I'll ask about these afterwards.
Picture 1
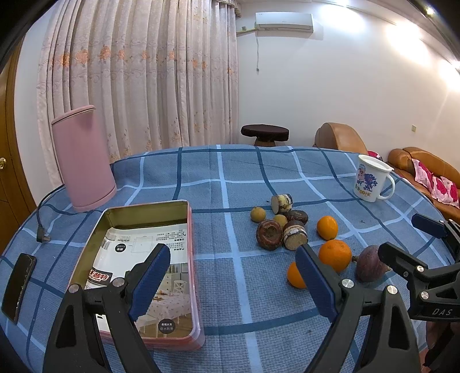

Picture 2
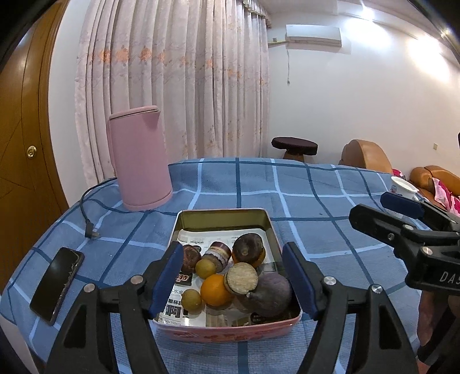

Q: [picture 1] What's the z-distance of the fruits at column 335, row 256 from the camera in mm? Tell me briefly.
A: It's roughly 182 millimetres from the lens.
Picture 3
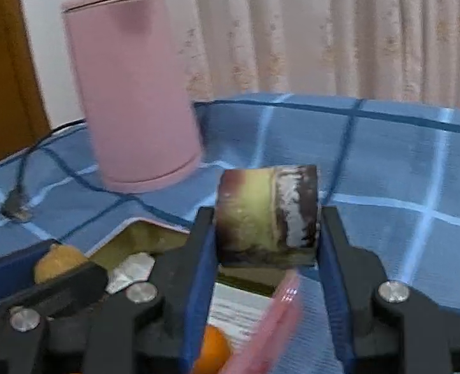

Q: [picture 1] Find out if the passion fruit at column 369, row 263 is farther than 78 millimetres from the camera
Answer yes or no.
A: Yes
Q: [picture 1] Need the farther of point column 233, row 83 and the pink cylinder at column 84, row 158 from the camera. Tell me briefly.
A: Point column 233, row 83 lies farther out.
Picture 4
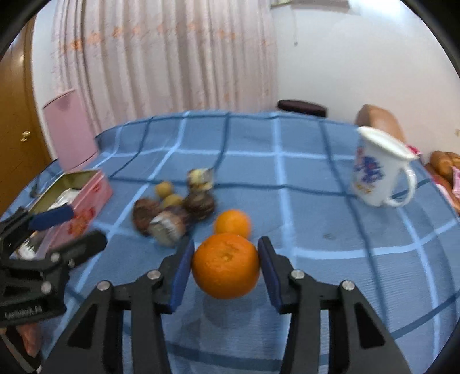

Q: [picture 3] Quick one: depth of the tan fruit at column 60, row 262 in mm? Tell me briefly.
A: It's 158 millimetres away.
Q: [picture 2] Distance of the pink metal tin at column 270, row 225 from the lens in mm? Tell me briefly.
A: The camera is 264 millimetres from the pink metal tin at column 270, row 225.
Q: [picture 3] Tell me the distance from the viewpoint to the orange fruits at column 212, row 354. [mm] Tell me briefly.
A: About 211 millimetres from the camera.
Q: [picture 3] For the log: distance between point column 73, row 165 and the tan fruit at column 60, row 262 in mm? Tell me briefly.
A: About 380 millimetres apart.
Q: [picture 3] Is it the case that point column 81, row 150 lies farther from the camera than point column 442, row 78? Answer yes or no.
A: No
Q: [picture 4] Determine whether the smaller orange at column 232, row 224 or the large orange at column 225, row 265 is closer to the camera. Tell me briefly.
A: The large orange.
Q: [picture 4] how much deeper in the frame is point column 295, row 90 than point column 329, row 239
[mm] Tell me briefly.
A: Estimated 1799 millimetres.
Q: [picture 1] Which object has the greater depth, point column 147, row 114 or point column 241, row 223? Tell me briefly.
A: Point column 147, row 114 is further away.
